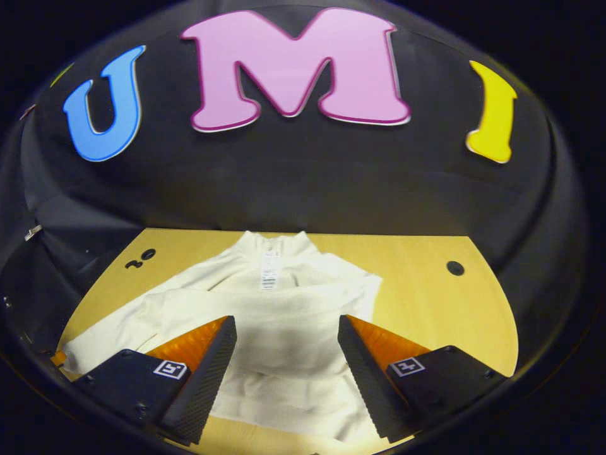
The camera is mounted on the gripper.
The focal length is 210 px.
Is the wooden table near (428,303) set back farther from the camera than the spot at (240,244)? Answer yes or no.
no
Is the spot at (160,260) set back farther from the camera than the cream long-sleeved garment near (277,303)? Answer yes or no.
yes
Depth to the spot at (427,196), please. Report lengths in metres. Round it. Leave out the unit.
0.42
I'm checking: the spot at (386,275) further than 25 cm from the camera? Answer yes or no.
yes
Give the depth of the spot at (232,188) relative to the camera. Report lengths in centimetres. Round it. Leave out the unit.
42
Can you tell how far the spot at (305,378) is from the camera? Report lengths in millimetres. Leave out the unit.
224
